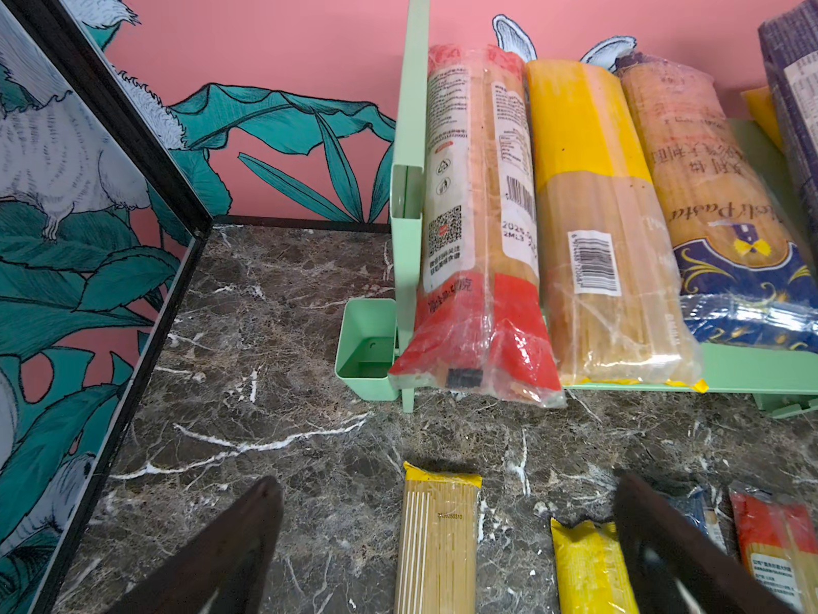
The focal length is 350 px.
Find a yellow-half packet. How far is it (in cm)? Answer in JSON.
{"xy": [436, 561], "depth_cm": 35.0}
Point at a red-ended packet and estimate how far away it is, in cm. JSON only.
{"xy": [480, 346], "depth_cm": 15.5}
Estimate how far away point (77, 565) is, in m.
0.350
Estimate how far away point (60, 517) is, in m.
0.394
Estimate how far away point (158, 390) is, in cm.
43.7
